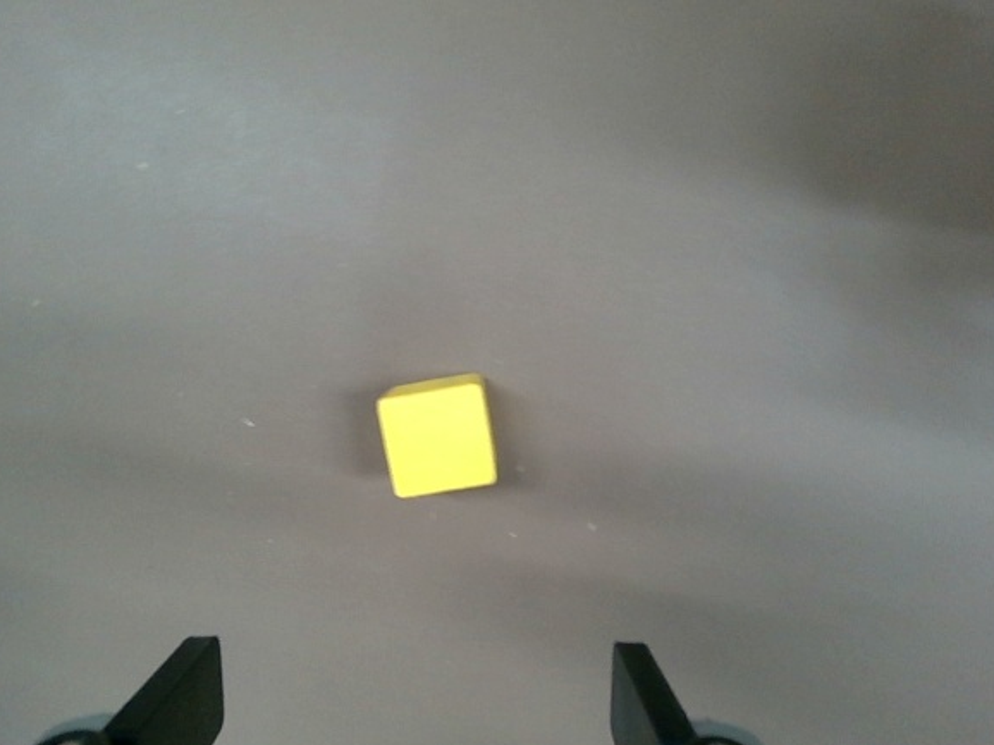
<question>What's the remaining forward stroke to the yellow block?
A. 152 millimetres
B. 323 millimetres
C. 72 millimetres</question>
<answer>A</answer>
